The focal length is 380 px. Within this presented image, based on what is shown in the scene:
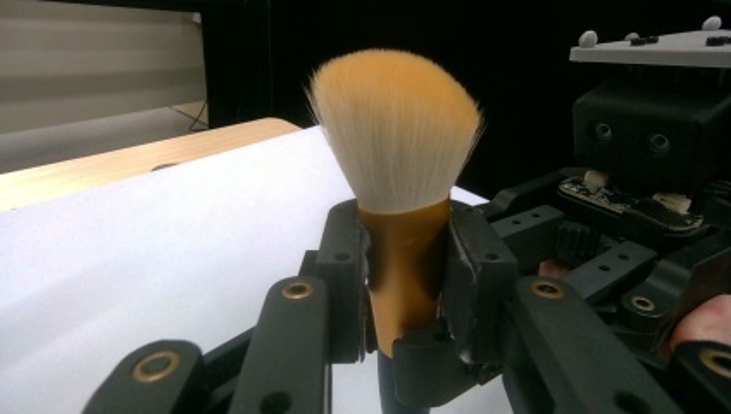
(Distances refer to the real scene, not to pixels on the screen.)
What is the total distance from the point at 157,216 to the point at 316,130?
31.1cm

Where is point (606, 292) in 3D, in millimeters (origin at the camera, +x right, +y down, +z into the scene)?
(68, 24, 105)

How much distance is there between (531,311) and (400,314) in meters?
0.033

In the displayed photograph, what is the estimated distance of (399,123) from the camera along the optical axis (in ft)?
0.232

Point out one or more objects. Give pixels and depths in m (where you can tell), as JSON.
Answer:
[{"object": "bristles", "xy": [397, 130]}, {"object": "gold ferrule", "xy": [406, 259], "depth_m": 0.082}]

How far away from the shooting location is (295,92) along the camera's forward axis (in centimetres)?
137.3

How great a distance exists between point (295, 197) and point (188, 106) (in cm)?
173.5

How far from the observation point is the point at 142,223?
0.329 metres

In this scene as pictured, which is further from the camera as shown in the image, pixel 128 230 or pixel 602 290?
pixel 128 230

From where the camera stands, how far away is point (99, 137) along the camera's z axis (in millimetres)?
1587

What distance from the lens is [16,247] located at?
278 mm

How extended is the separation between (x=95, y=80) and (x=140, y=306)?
4.718ft

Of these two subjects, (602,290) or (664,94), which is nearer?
(602,290)

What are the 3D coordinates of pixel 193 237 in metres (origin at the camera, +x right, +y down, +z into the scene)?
(-0.152, 0.026, 0.329)

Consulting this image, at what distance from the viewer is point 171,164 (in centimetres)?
45.5

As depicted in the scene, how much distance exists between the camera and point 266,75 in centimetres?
139.4

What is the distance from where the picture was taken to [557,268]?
0.157 metres

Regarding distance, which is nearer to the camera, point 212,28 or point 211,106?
point 212,28
